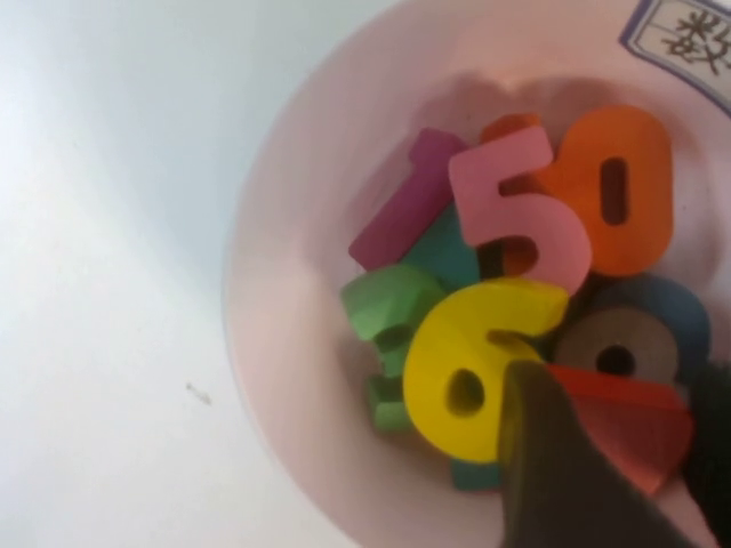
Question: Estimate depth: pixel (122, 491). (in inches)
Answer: 7.9 inches.

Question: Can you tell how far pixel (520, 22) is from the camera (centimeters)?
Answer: 13.8 centimeters.

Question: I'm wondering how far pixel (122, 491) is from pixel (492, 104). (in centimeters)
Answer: 14.7 centimeters.

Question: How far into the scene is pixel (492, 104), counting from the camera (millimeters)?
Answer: 153 millimeters.

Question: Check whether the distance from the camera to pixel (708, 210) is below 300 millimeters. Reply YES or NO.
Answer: YES.

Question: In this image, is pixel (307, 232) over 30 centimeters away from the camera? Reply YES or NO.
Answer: NO.

